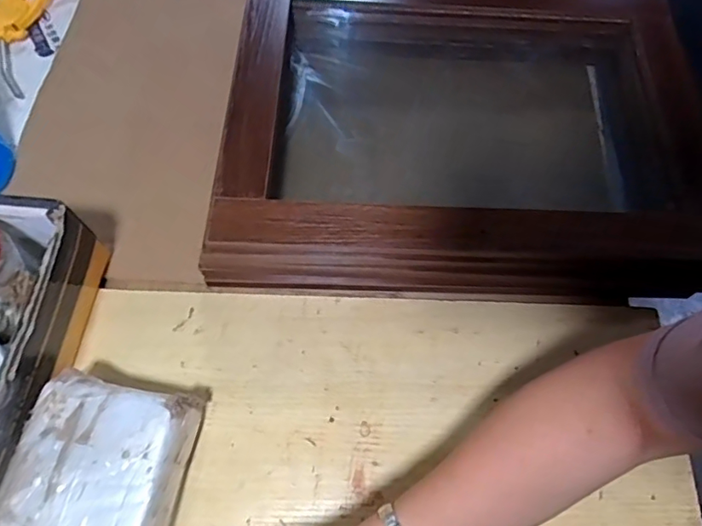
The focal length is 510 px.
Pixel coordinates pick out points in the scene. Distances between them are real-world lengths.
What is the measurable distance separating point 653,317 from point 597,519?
19.3 centimetres

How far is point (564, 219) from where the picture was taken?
1.457 feet

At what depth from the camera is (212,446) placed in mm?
438

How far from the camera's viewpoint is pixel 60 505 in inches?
14.25

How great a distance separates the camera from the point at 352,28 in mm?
579

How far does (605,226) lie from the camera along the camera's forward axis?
439 millimetres

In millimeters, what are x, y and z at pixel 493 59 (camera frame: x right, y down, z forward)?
(172, -245, 605)

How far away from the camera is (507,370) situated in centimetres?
45.7

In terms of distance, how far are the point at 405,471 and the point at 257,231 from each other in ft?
0.774

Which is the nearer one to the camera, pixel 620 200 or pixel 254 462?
pixel 254 462

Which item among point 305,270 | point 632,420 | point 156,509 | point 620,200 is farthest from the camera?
point 620,200

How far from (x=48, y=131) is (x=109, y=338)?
0.285 metres

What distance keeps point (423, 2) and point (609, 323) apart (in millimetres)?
409

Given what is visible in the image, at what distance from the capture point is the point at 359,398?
17.69 inches

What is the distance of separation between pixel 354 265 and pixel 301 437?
0.506 feet

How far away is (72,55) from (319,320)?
463 millimetres

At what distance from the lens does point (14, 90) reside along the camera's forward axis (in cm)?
61.9

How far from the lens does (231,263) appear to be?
46.4 centimetres

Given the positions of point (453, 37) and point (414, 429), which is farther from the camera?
point (453, 37)

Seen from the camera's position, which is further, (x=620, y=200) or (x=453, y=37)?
(x=453, y=37)

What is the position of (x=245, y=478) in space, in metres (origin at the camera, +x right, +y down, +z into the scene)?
(-0.085, 0.176, 0.426)

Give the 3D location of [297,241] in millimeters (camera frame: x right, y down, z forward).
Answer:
(-44, -18, 438)

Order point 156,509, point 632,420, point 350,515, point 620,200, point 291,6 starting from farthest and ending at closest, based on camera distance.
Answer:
point 291,6
point 620,200
point 350,515
point 156,509
point 632,420
